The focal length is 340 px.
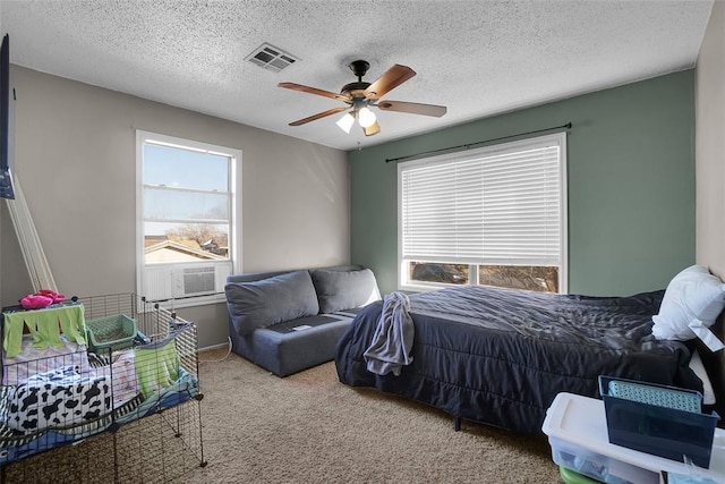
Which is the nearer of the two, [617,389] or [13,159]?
[617,389]

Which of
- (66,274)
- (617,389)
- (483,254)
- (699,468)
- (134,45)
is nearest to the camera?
(699,468)

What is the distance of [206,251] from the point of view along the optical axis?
151 inches

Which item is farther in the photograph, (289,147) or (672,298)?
(289,147)

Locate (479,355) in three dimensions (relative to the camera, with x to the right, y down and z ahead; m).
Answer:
(0.73, 0.70, 2.10)

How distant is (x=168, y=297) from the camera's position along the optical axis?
3.44 m

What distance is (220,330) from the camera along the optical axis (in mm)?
3830

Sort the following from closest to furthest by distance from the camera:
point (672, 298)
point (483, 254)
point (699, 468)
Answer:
point (699, 468) → point (672, 298) → point (483, 254)

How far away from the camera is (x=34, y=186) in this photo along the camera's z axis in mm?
2699

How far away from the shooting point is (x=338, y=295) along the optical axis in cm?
418

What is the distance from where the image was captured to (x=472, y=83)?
3.01m

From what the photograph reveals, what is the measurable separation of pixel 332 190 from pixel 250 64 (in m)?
2.53

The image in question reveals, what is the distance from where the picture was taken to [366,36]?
230 cm

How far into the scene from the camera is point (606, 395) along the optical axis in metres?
1.20

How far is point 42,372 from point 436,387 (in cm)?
221

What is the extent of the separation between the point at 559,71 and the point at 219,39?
8.74 ft

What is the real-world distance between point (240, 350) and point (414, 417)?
6.57 feet

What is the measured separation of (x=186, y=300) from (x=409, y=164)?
10.3ft

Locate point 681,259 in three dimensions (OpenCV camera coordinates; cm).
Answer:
(264, 14, 280)

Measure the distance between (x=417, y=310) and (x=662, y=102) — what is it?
2729 mm

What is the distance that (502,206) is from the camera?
378cm

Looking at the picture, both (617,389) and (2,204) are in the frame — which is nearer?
(617,389)

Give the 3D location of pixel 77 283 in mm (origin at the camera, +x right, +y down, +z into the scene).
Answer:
(-2449, 360, 2906)
